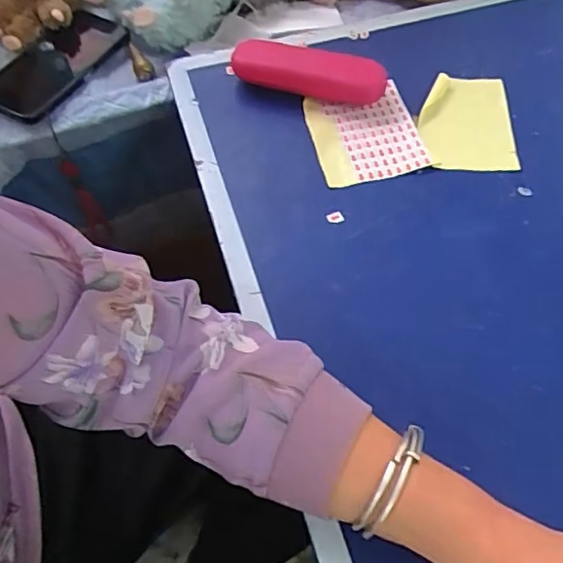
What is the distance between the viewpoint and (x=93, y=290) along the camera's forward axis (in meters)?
0.304

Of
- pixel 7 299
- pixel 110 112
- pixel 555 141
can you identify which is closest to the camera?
pixel 7 299

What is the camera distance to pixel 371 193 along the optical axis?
486 mm

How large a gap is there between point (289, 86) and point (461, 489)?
0.381m

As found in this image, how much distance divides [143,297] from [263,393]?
0.090 m

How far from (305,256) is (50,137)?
0.296 m

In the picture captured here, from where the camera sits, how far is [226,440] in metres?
0.341

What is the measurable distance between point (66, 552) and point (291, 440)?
12.21 inches

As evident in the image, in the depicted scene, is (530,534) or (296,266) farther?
(296,266)

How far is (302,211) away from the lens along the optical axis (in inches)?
19.02

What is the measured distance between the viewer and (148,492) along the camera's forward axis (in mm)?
557

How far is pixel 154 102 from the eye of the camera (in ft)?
1.894

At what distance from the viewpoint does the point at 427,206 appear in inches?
18.93

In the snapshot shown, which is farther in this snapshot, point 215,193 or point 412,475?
point 215,193

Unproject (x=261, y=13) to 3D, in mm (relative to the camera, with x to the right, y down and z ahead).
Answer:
(-23, -306, 613)

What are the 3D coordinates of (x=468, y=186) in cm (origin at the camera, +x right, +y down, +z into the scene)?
(17.1, -8.8, 49.1)

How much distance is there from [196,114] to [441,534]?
41.2 cm

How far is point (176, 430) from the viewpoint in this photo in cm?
35.6

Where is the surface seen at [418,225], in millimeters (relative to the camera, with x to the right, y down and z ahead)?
(118, -49, 468)

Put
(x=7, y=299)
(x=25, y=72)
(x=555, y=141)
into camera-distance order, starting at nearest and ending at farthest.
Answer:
(x=7, y=299)
(x=555, y=141)
(x=25, y=72)

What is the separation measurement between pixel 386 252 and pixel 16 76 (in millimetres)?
501

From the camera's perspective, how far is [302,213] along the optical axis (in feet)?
1.583
